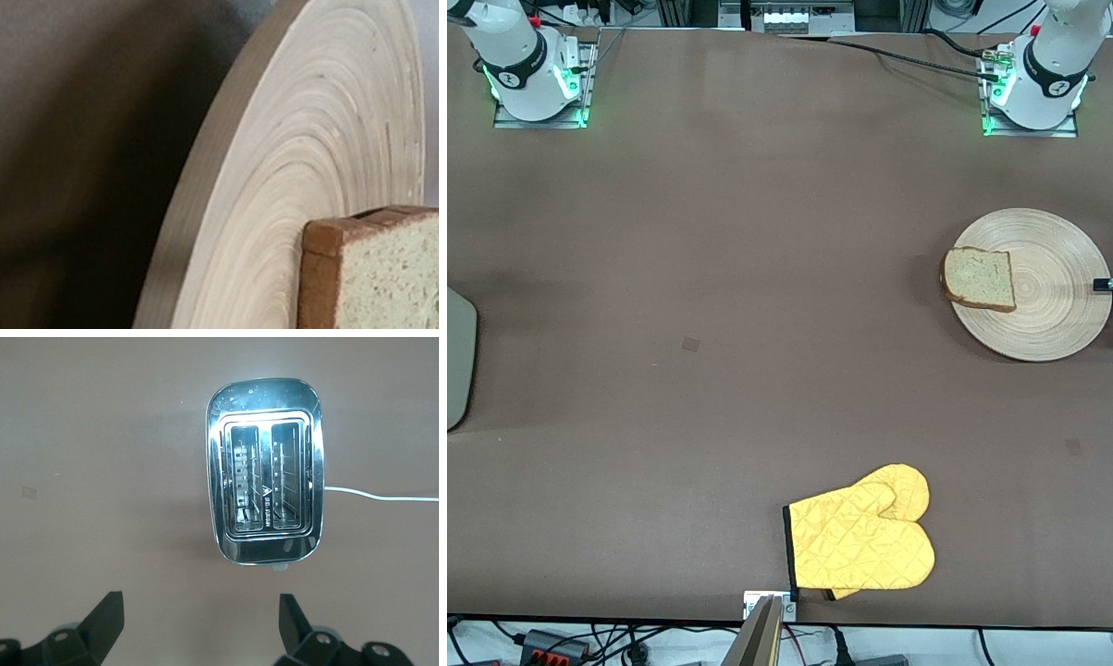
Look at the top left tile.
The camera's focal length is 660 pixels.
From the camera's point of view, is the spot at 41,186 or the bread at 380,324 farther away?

bread at 380,324

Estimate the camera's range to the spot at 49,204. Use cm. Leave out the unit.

14.9

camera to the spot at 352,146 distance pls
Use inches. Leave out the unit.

11.7

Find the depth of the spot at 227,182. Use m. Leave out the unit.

0.138

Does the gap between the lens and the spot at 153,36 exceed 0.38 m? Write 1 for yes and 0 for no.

0

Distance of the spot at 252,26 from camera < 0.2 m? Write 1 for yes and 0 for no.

0

